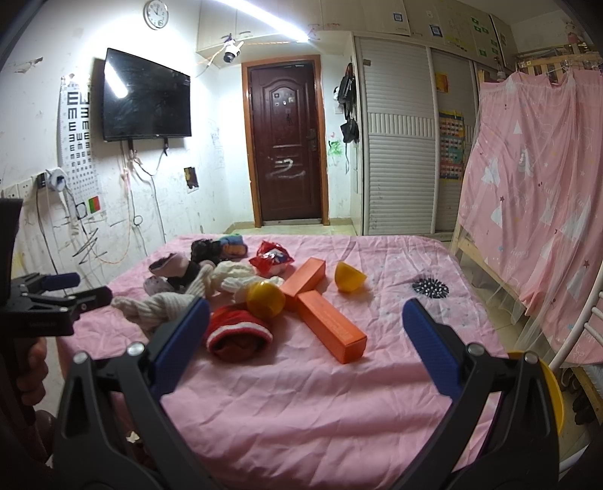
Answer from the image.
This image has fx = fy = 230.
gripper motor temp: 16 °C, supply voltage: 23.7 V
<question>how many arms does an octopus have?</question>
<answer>Eight arms</answer>
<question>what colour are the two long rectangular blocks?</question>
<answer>The blocks are orange.</answer>
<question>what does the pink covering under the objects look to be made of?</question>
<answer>Fabric</answer>
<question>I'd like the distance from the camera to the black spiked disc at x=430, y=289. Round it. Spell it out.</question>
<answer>twenty-seven centimetres</answer>
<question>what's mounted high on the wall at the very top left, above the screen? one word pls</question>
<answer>Clock</answer>
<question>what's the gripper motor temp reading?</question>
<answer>The gripper motor temperature is 16 °C.</answer>
